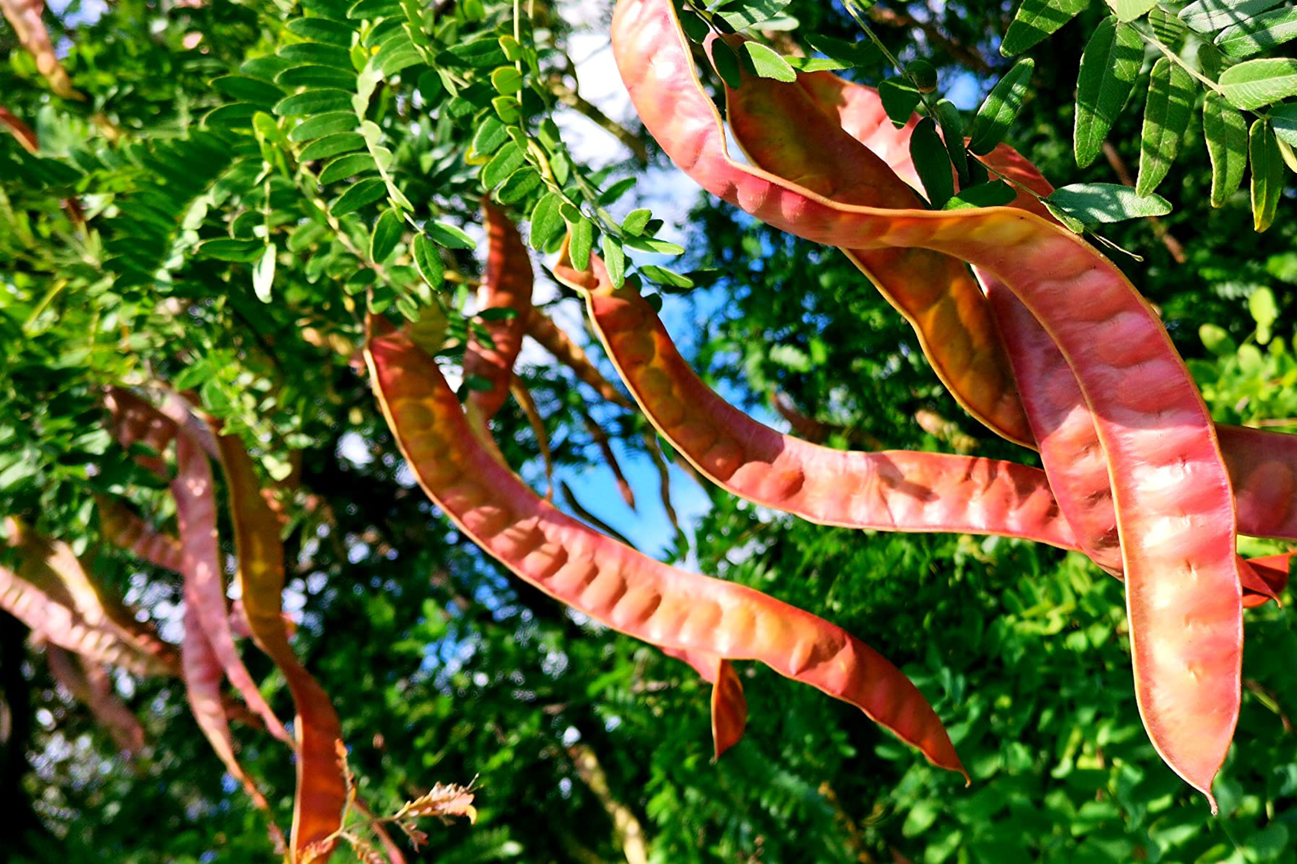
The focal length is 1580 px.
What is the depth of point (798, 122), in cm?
40.6
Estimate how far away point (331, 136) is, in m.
0.500
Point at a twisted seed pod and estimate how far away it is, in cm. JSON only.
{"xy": [625, 568], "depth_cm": 49.2}
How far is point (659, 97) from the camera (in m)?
0.394
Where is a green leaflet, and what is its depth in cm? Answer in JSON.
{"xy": [1104, 84], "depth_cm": 40.8}
